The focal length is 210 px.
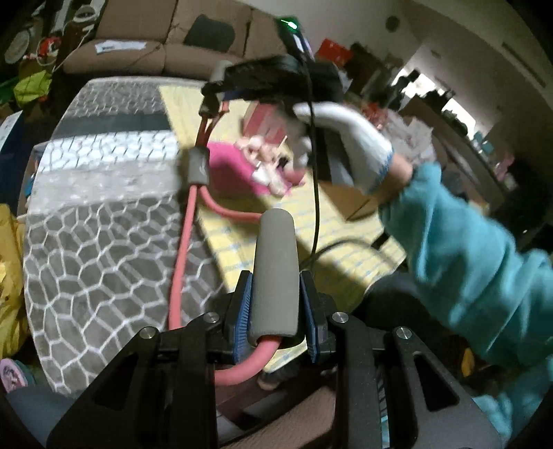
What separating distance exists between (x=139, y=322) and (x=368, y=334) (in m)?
0.229

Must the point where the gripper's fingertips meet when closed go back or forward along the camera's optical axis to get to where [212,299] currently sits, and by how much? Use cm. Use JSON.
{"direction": "forward", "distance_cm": 11.6}

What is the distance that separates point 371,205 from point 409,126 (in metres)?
1.567

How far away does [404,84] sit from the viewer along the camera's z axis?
2366mm

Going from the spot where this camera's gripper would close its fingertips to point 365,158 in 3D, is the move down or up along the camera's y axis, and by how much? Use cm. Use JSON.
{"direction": "up", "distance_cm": 10.2}

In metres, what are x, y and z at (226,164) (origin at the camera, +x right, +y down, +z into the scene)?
(-0.095, -0.118, 0.407)

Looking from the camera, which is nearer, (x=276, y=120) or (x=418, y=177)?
(x=418, y=177)

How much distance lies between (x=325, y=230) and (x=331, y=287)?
127mm

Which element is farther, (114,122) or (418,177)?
(114,122)

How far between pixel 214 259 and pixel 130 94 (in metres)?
0.533

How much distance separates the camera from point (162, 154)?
1.134 ft

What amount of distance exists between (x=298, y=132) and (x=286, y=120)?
2.0cm

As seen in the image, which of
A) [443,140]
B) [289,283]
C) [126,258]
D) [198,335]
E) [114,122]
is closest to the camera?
[198,335]

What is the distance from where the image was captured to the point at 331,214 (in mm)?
481

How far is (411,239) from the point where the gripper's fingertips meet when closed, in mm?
172

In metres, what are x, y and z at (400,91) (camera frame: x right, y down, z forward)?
(2.005, -2.108, 2.488)

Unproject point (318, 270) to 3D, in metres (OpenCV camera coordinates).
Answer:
(0.076, 0.081, 0.357)

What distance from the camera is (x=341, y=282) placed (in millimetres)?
367

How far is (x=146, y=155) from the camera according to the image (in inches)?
12.82

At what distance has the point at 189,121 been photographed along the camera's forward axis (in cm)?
44.3

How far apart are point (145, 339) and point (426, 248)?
24.9cm

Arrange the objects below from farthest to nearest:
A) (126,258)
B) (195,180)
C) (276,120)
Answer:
(276,120) > (195,180) > (126,258)

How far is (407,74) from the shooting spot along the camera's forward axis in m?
2.459

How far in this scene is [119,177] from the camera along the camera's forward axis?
27.1cm

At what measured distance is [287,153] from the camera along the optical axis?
0.556 m

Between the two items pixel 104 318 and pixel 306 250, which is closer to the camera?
pixel 104 318

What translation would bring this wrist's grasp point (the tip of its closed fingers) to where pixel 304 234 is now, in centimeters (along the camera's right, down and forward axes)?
(5.6, -1.4, 26.4)
